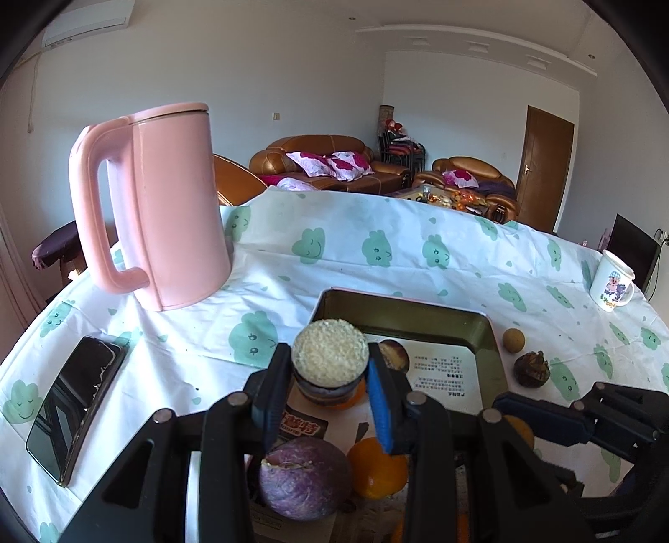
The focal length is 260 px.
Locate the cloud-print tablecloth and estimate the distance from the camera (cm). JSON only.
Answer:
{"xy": [376, 250], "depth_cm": 36.1}

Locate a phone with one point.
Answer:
(75,409)

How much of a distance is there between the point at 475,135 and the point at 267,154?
3322 mm

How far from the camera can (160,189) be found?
0.621ft

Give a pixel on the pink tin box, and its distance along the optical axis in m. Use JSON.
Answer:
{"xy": [487, 334], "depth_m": 0.184}

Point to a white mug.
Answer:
[613,286]

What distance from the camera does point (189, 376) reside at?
0.585 feet

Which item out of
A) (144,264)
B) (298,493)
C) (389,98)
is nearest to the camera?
(298,493)

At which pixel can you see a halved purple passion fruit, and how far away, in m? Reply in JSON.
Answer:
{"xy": [329, 353], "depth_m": 0.105}

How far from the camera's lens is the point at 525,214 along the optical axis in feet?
10.461

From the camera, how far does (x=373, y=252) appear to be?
1.181 ft

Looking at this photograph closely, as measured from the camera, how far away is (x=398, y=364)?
0.171 m

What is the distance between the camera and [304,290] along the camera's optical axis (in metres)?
0.279

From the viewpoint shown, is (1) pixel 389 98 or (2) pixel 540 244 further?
(1) pixel 389 98

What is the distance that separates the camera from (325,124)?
116.80 inches

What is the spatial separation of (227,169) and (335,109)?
273.9 cm

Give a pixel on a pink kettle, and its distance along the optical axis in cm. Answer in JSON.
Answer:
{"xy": [167, 209], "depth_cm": 20.3}

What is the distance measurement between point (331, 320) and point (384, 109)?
16.295ft

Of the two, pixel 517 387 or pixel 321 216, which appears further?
pixel 321 216

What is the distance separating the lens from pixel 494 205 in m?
2.655

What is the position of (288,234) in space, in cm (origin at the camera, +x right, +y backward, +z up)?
(-5.6, -35.7, 7.2)

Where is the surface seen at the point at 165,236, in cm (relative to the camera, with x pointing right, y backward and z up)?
(-16.0, -21.3, 4.9)

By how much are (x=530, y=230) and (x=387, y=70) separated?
16.037 feet
